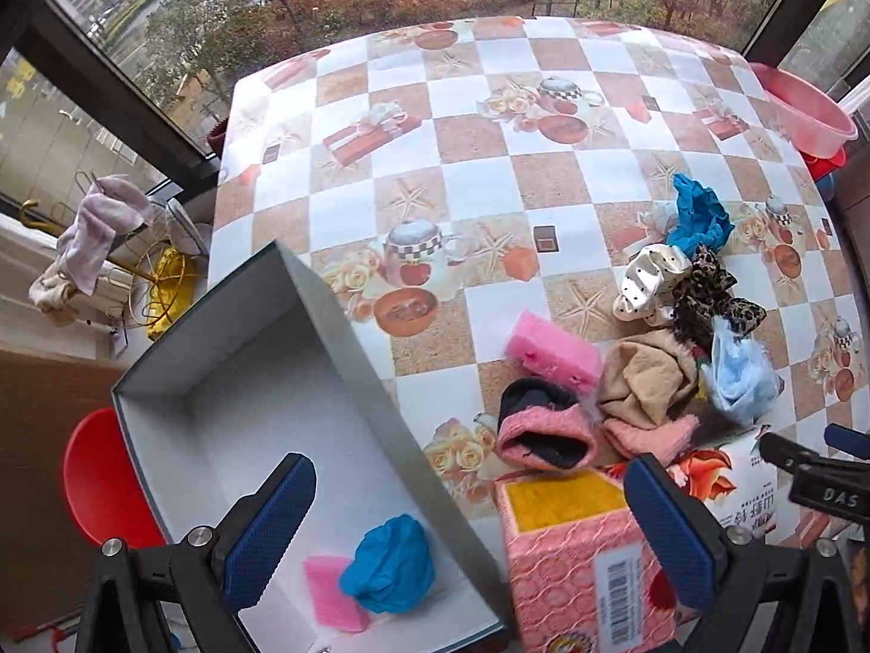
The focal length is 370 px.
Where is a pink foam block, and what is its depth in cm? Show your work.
Location: (555, 355)
Opposite edges: (511, 332), (599, 376)
Size in the image = √((599 − 511)² + (376 − 332)²) = 98 px
True size ≈ 6.9 cm
Depth = focal length × true size / size in the image = 370 × 6.9 / 98 = 26.1 cm
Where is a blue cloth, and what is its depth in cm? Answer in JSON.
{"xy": [389, 577], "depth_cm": 21.3}
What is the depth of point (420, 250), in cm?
30.6
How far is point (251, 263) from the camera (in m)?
0.208
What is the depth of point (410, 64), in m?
0.330
